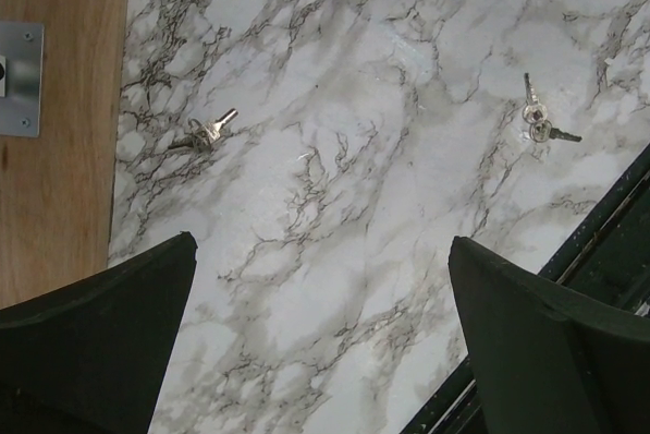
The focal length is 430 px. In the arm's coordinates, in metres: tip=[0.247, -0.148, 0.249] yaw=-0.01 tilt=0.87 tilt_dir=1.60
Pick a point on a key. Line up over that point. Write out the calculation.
Key: pixel (536, 111)
Going straight down, the gripper lands at: (344, 214)
Offset right in the image: about 0.168 m
Offset up in the image: about 0.089 m
Image right, in the arm's axes = (cos(yaw), sin(yaw)) = (cos(-0.01), sin(-0.01)) = (1.000, -0.010)
Image up, in the arm's axes = (-sin(yaw), cos(yaw)) = (0.010, 1.000)
Move = offset right * image right + offset up * image up = 0.168 * (1.000, -0.010) + 0.089 * (0.010, 1.000) = (0.169, 0.087) m
Target = tip + move = (0.247, -0.148) + (0.169, 0.087) = (0.416, -0.061) m
Distance to move = sqrt(0.169^2 + 0.087^2) = 0.190 m
Lined up already (within 0.02 m)? 0.190 >= 0.02, so no
